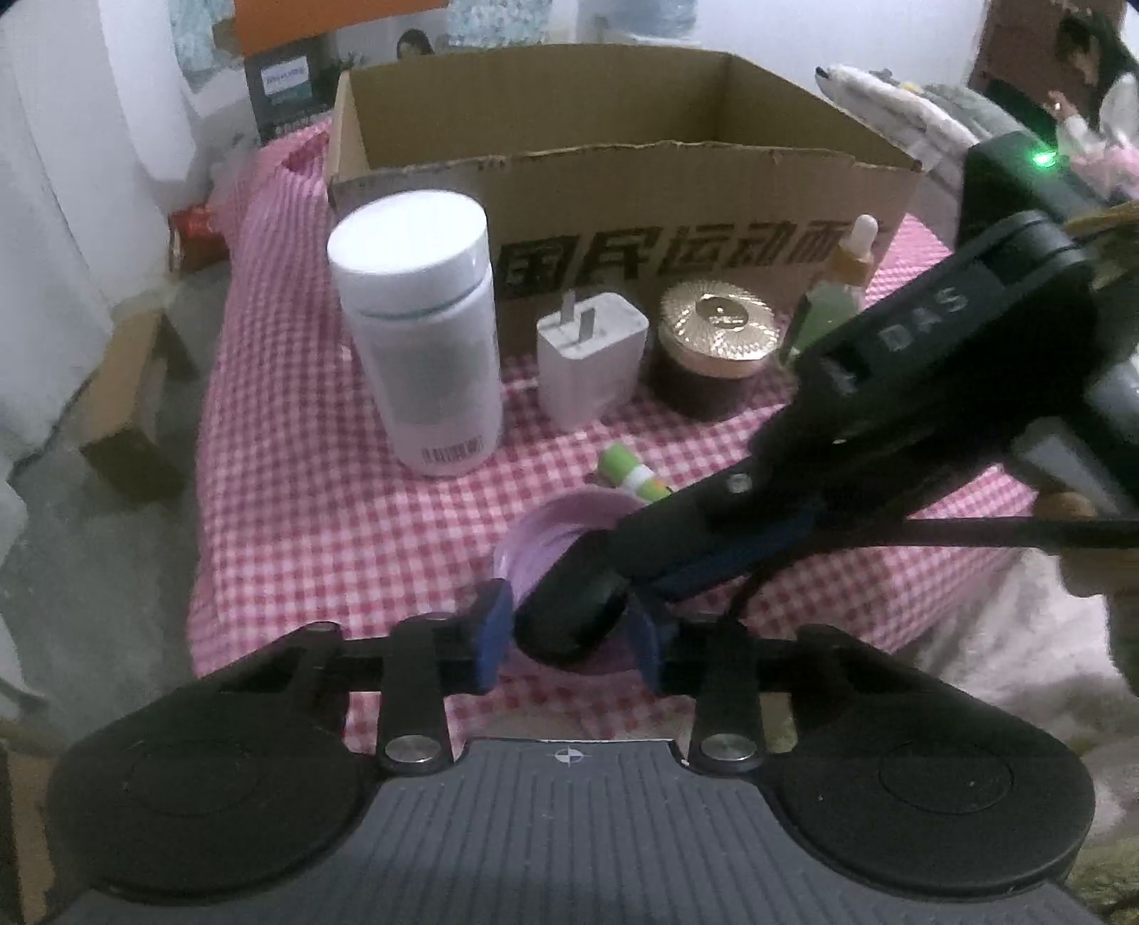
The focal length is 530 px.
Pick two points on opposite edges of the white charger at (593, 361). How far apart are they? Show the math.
True size ≈ 4.6 cm
Endpoints: (537, 363), (641, 360)
Apparent size = √((641 - 537)² + (363 - 360)²) = 104 px
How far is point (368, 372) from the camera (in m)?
0.175
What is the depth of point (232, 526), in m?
0.194
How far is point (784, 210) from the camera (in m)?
0.225
